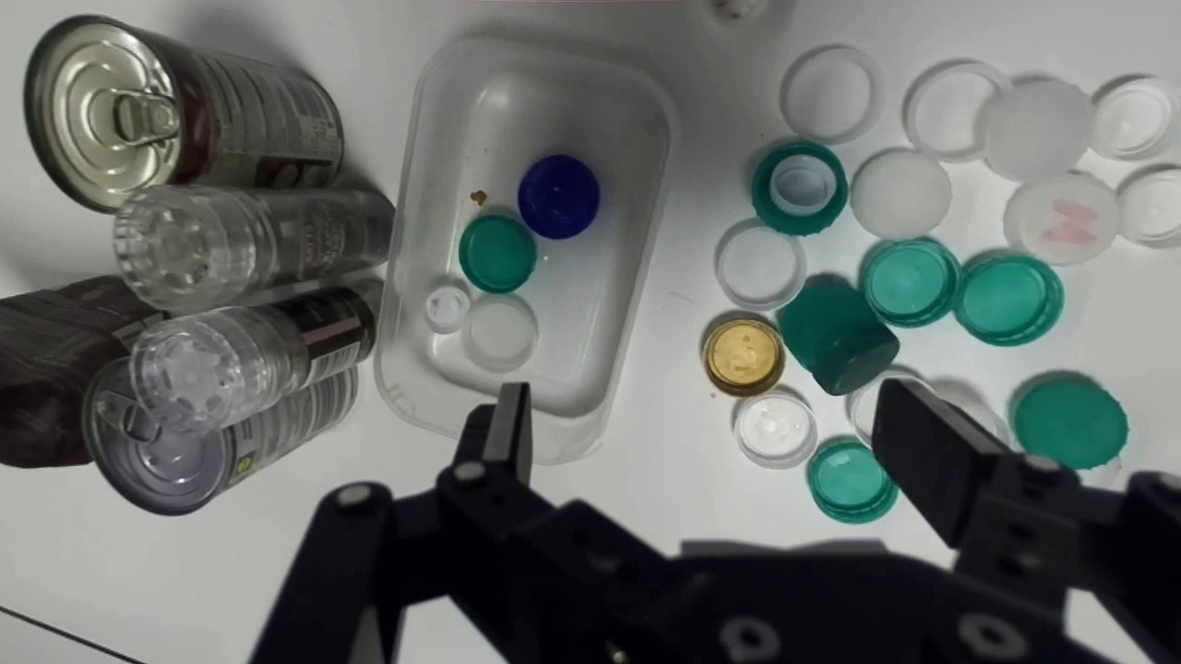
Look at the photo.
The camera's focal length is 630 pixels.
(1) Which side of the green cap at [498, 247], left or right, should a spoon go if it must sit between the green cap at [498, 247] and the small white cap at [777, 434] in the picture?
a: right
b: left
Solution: a
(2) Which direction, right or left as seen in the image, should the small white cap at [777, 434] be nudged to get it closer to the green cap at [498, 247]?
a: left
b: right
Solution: a
